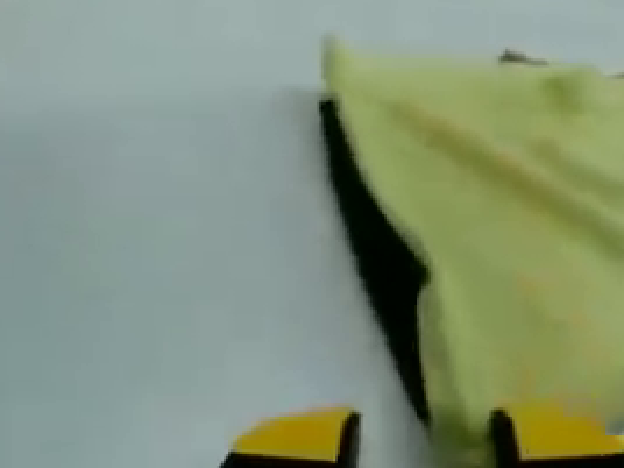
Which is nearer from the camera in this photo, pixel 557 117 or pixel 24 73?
pixel 557 117

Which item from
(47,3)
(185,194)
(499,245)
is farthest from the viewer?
(47,3)

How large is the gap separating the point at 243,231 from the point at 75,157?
0.10 metres

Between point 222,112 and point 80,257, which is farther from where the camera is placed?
point 222,112

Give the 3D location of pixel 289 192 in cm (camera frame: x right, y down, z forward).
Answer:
(-1.0, -1.7, 21.0)

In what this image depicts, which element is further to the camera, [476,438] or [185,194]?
[185,194]

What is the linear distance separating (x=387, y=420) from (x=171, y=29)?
0.28 m

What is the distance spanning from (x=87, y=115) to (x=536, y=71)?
25.4 centimetres

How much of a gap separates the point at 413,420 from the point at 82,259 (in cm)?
13.5

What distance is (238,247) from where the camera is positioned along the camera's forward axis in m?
0.19

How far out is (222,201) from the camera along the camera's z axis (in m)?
0.20

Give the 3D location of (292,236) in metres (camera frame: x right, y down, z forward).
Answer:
(-0.008, 0.001, 0.193)

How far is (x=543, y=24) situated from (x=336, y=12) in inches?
7.05

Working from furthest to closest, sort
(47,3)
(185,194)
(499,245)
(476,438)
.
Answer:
(47,3) → (185,194) → (499,245) → (476,438)

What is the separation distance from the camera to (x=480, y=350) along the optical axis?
5.80 inches

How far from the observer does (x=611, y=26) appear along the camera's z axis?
0.38m

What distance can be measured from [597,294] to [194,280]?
15.0 centimetres

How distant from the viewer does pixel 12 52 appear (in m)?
0.29

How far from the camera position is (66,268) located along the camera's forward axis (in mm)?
179

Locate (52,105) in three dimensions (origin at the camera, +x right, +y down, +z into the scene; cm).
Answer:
(-15.2, -6.7, 25.0)

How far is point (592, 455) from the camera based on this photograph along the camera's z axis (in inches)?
3.00

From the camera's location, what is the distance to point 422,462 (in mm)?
134

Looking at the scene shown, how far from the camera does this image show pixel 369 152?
20.7cm
